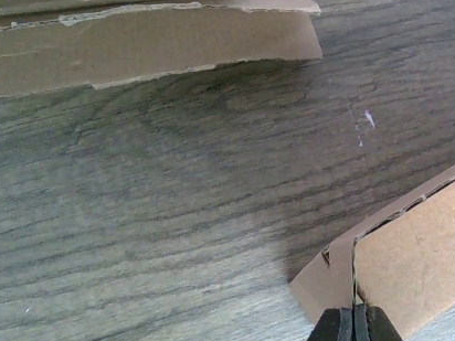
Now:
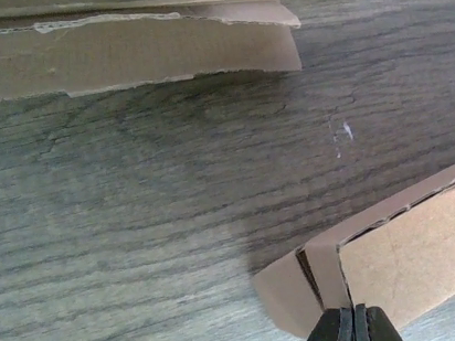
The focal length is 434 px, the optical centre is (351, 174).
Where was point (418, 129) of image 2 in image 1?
[440, 116]
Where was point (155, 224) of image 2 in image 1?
[179, 214]
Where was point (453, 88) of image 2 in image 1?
out of view
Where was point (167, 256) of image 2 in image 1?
[192, 246]
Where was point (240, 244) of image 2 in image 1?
[263, 234]
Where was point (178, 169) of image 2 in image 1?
[201, 159]
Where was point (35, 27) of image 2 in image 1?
[60, 19]
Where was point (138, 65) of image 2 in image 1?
[160, 56]
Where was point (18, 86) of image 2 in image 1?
[45, 80]
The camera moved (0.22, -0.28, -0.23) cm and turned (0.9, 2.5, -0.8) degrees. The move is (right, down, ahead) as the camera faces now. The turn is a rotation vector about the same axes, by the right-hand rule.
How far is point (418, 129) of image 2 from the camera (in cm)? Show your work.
Same point in image 1: (440, 116)
Lens distortion: small
Without the rotation = (440, 116) rotated by (-0.9, -2.5, 0.8) degrees = (421, 124)
Parallax in y = 124 - 129 = -5 px, too small to triangulate
Depth by eye: about 28.7 cm
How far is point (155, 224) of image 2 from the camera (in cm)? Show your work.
Same point in image 1: (179, 214)
Lens distortion: small
Without the rotation = (179, 214) rotated by (-0.9, -2.5, 0.8) degrees = (156, 219)
Parallax in y = 219 - 224 = -5 px, too small to triangulate
Depth by eye: about 23.1 cm
